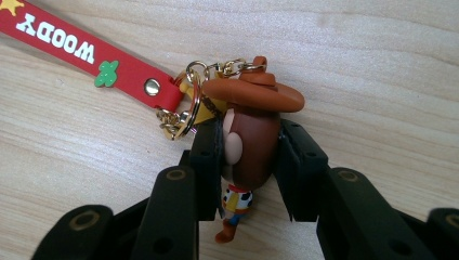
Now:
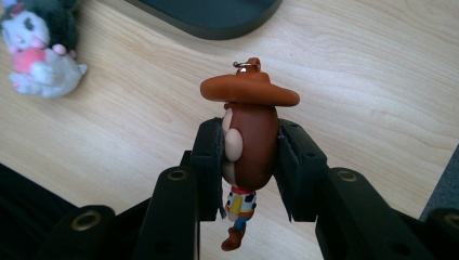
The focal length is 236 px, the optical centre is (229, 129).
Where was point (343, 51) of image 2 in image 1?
out of view
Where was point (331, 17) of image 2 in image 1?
out of view
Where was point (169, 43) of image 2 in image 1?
out of view
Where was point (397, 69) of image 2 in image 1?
out of view
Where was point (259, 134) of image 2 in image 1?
moved
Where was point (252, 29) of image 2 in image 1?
out of view
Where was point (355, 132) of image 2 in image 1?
[294, 72]
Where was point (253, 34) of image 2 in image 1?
out of view
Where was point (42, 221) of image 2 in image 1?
out of view
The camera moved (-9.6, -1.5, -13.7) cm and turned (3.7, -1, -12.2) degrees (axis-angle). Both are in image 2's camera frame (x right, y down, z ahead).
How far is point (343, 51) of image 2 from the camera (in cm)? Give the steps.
Match in image 1: out of view, so can't triangulate
Depth by eye ≈ 24.7 cm
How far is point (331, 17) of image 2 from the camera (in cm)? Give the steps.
Match in image 1: out of view, so can't triangulate
Depth by eye ≈ 24.8 cm
